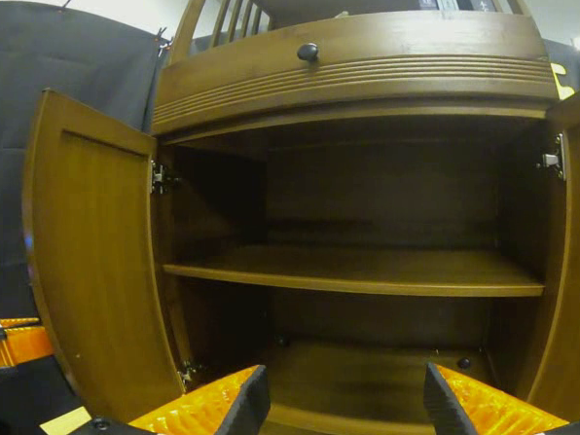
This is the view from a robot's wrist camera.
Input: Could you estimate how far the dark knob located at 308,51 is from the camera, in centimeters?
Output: 32.1 centimeters
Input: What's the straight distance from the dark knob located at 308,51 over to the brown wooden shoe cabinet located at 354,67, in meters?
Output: 0.060 meters
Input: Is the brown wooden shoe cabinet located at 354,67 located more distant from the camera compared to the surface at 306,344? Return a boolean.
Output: False
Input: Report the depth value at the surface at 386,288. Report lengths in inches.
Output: 13.1 inches
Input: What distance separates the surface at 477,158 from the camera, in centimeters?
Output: 55.6 centimeters
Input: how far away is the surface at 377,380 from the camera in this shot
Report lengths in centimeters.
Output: 52.5 centimeters
